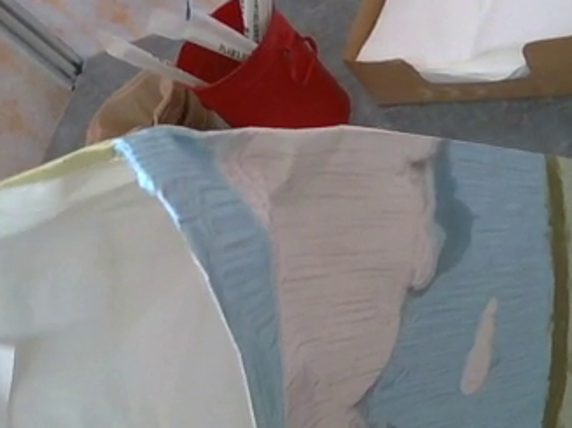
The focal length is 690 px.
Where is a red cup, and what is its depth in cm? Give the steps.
Location: (282, 89)
Edge pixels: (205, 105), (320, 63)
Size in the image = √((320 − 205)² + (105 − 63)²) = 122 px
Real size ≈ 9.6 cm
Distance from the camera = focal length × real size ÷ size in the image = 690 × 9.6 ÷ 122 = 54.3 cm
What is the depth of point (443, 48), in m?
0.49
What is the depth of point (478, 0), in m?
0.49
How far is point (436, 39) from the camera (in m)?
0.49
